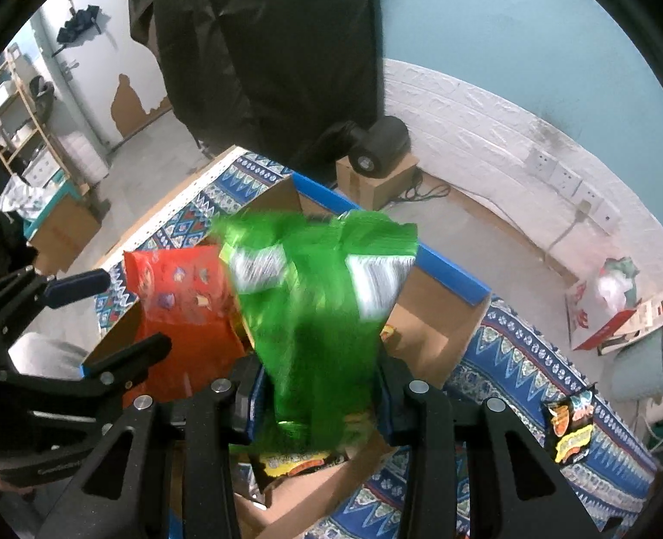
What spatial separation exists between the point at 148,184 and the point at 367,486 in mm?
1539

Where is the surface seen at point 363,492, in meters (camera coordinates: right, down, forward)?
(0.032, 0.206, 0.181)

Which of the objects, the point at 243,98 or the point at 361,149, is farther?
the point at 361,149

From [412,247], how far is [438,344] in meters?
0.210

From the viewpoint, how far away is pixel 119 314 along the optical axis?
29.7cm

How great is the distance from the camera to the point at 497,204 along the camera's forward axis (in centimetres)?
72.6

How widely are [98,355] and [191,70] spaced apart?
613 millimetres

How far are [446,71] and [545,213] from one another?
50.0cm

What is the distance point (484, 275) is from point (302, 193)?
2.140 feet

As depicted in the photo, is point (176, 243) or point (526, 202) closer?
point (176, 243)

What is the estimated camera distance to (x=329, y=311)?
7.7 cm

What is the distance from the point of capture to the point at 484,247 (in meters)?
0.740

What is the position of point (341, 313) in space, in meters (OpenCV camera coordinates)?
(0.003, 0.013, 0.077)

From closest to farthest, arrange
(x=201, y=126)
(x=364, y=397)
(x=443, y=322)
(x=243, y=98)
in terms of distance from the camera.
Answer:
(x=364, y=397) < (x=443, y=322) < (x=243, y=98) < (x=201, y=126)

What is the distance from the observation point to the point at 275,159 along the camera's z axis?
2.137 ft

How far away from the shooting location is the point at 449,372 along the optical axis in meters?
0.141

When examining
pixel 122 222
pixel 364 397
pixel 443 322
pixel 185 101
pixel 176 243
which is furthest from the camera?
pixel 122 222

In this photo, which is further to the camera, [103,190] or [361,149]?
[103,190]

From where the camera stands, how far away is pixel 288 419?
82 mm

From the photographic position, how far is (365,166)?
2.407 ft

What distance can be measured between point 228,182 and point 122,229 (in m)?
0.992

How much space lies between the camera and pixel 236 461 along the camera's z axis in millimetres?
191

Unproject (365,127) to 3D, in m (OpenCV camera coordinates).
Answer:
(0.118, -0.472, 0.790)
